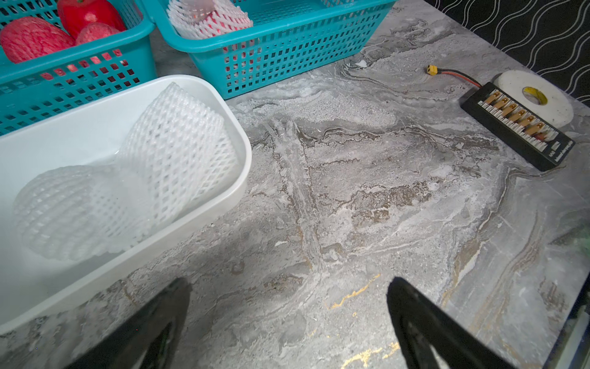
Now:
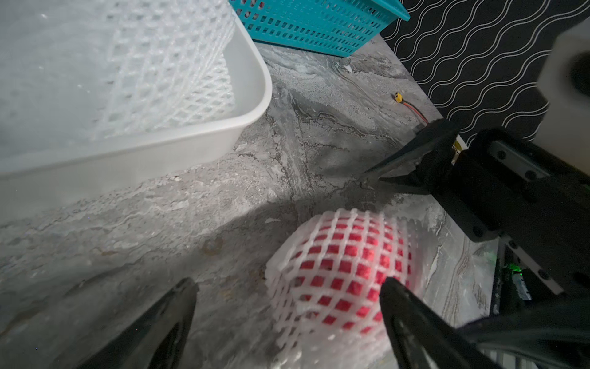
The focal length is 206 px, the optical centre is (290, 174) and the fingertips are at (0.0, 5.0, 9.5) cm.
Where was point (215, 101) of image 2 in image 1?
[225, 167]
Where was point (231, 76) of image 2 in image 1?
[232, 145]
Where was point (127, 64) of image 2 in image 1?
[162, 181]
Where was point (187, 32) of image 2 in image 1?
[189, 144]
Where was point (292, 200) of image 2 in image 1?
[297, 223]
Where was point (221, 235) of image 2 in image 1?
[243, 260]
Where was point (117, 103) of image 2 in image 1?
[163, 202]
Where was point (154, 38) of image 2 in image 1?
[172, 159]
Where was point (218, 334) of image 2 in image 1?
[245, 326]
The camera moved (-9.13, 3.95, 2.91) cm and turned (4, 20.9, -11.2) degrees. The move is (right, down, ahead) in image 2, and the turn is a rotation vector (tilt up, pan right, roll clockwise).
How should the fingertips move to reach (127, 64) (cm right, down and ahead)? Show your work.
Same point in image 1: (162, 181)
Lens distortion: small
Without the rotation = (162, 181) rotated by (-4, -20.9, 11.2) degrees = (19, 157)
Parallax in x = 19 − 127 = -108 px
Pixels from centre = 19 − 290 = -271 px
Depth = (focal length × move right − pixels from centre × move ahead) ÷ parallax = (206 × (-9.13) − (-271) × 2.91) ÷ (-108) = (-1880.78 − (-788.61)) ÷ (-108) = -1092.17 ÷ (-108) = 10.1 cm
Right of the camera ≈ -8.0 cm
Down from the camera ≈ -5.0 cm
From the fingertips = (right, down, depth) − fingertips = (-8.0, -5.0, 10.1) − (0.0, 5.0, 9.5) = (-8.0, -10.0, 0.6) cm
Is that point where the fingertips would close? no
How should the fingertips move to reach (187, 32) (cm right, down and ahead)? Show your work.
Same point in image 1: (189, 144)
Lens distortion: small
Without the rotation = (189, 144) rotated by (-4, -20.9, 11.2) degrees = (82, 119)
Parallax in x = 82 − 187 = -105 px
Pixels from centre = 82 − 290 = -208 px
Depth = (focal length × move right − pixels from centre × move ahead) ÷ parallax = (206 × (-9.13) − (-208) × 2.91) ÷ (-105) = (-1880.78 − (-605.28)) ÷ (-105) = -1275.5 ÷ (-105) = 12.1 cm
Right of the camera ≈ -6.0 cm
Down from the camera ≈ -7.8 cm
From the fingertips = (right, down, depth) − fingertips = (-6.0, -7.8, 12.1) − (0.0, 5.0, 9.5) = (-6.0, -12.8, 2.6) cm
Is that point where the fingertips would close? no
